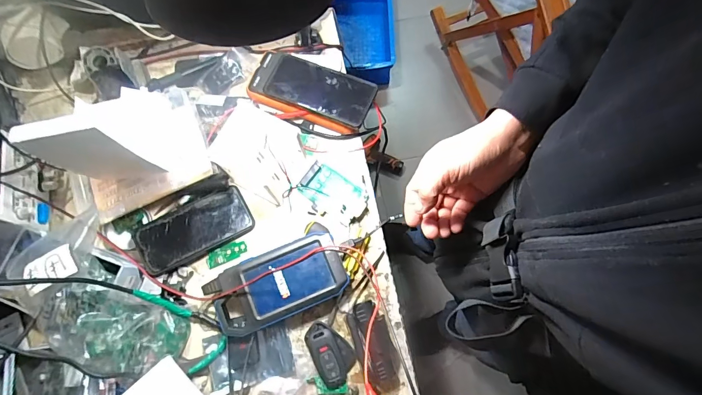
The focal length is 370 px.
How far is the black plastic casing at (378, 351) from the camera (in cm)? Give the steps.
Edges: (360, 302), (388, 392)
Physical size parallel to the image plane ~ 12.9 cm
Size in the image = sqrt((388 - 360)**2 + (392 - 302)**2) = 94 px
Distance from the camera = focal length * physical size / size in the image = 370 * 12.9 / 94 = 50.8 cm
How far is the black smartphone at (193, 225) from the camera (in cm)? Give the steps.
Edges: (140, 258), (246, 204)
Physical size parallel to the image plane ~ 17.4 cm
Size in the image = sqrt((246 - 140)**2 + (258 - 204)**2) = 119 px
Distance from the camera = focal length * physical size / size in the image = 370 * 17.4 / 119 = 54.1 cm
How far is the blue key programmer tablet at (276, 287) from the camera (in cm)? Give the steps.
Edges: (215, 311), (340, 257)
Physical size parallel to the image plane ~ 19.0 cm
Size in the image = sqrt((340 - 215)**2 + (311 - 257)**2) = 136 px
Distance from the camera = focal length * physical size / size in the image = 370 * 19.0 / 136 = 51.7 cm
